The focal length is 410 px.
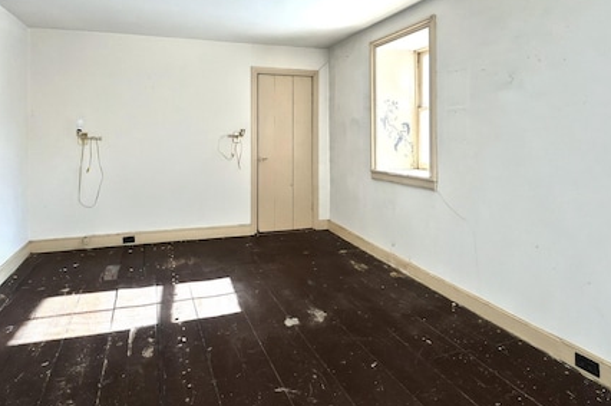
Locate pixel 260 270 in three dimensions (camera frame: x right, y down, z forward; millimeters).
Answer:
(-429, 620, 3876)

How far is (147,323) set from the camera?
9.23ft

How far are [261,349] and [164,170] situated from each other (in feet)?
9.40

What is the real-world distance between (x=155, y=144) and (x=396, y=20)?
2909 millimetres

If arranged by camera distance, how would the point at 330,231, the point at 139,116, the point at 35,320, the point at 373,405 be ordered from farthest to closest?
the point at 330,231
the point at 139,116
the point at 35,320
the point at 373,405

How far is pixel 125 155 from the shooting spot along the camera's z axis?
14.7 ft

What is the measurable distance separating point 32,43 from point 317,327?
403cm

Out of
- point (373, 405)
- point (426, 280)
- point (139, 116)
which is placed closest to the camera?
point (373, 405)

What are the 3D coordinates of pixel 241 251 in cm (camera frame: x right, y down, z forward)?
(-70, 52, 445)

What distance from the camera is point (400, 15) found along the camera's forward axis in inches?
143

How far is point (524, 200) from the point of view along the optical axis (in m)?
2.59

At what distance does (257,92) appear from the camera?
497cm

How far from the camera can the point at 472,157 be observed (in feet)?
9.68

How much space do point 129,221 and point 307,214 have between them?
2.19m

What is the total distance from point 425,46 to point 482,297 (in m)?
2.47

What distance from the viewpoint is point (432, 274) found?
3.44 metres

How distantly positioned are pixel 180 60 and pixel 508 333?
13.5 feet

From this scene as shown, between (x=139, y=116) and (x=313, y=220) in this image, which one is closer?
(x=139, y=116)

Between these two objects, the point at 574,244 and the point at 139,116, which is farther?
the point at 139,116

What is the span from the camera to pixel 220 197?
495cm

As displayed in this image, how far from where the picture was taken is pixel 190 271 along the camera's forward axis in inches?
150

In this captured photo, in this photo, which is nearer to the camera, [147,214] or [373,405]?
[373,405]

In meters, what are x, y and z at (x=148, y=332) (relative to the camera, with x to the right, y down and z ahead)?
(-1.02, 0.83, 2.70)
